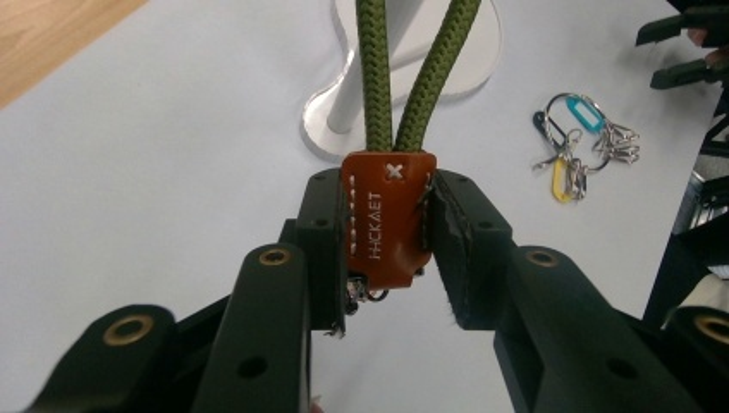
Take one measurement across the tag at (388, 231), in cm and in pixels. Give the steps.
Actual size: about 3.9 cm
Edges: (388, 152), (388, 288)
Apparent size = 288 - 152 = 136 px
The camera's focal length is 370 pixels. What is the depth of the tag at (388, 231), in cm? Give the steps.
Depth = focal length * actual size / apparent size = 370 * 3.9 / 136 = 10.6 cm
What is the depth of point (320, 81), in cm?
31.0
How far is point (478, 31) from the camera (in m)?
0.357
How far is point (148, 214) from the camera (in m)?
0.251
